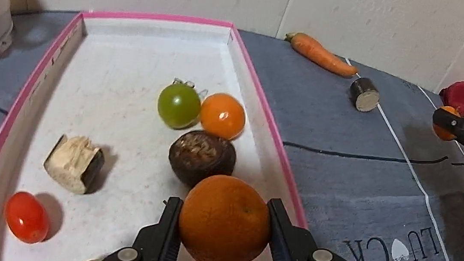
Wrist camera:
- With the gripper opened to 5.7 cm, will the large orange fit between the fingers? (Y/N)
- Y
